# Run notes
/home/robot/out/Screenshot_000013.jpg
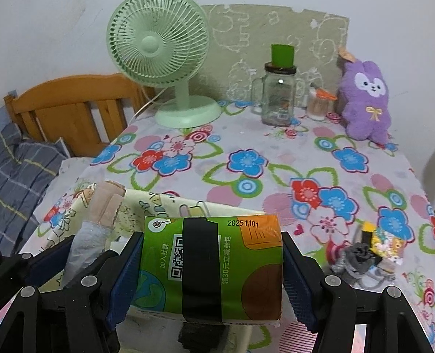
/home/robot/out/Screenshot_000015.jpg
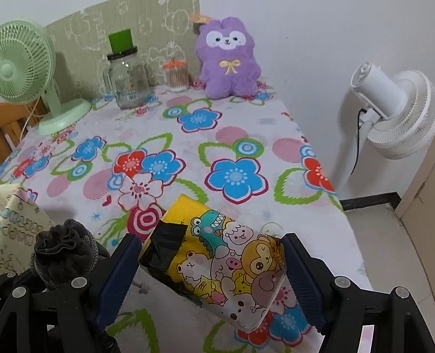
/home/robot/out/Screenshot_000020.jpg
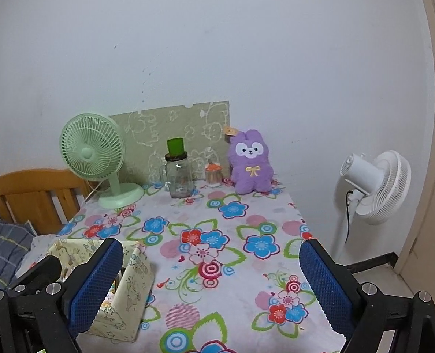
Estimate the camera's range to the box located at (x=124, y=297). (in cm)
Roughly 26.7 centimeters.
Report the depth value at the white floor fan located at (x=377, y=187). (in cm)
Roughly 65.3 centimeters.
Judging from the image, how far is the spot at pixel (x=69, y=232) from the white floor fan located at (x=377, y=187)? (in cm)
Roughly 102.6 centimeters.
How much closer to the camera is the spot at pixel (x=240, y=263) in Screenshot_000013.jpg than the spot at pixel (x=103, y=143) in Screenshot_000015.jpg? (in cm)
29.2 centimeters.
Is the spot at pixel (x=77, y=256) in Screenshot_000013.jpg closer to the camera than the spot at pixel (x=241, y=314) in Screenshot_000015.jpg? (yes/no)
No.
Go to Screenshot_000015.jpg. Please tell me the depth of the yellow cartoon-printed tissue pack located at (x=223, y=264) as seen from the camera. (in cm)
Roughly 10.3 centimeters.
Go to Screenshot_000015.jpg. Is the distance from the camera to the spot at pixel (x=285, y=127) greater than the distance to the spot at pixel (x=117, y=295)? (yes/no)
Yes.
